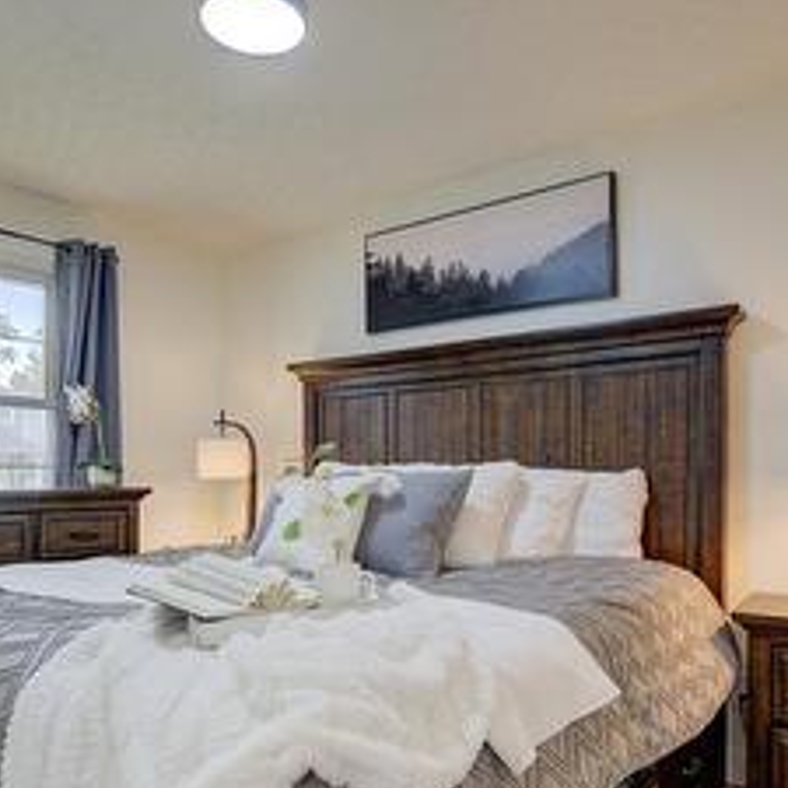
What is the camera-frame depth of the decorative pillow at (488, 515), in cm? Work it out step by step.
Opposite edges: (503, 461), (466, 568)
Physical size across the view ≈ 40.9 cm
Size in the image = sqrt((503 - 466)^2 + (568 - 461)^2) = 113 px
Focal length ≈ 730 px
Distance from the camera = focal length * physical size / size in the image = 730 * 40.9 / 113 = 264.2 cm
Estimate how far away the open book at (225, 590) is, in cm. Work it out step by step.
Opposite edges: (129, 589), (317, 589)
Physical size across the view ≈ 37.6 cm
Size in the image = 317 - 129 = 188 px
Distance from the camera = focal length * physical size / size in the image = 730 * 37.6 / 188 = 146.0 cm
